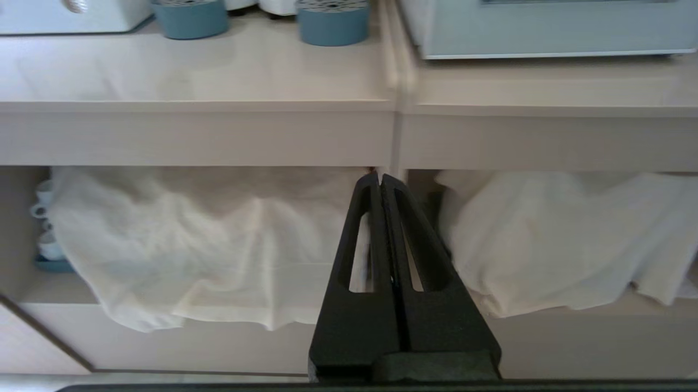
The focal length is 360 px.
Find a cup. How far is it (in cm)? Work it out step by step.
Pixel: (49, 248)
Edge pixels: (42, 234), (55, 260)
Size in pixels = √((55 - 42)² + (260 - 234)²) = 29 px
Real size ≈ 6.8 cm
Depth = focal length · real size / size in pixels = 360 · 6.8 / 29 = 84.4 cm
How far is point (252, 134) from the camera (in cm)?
46.4
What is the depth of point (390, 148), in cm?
47.7
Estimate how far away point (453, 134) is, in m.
0.45
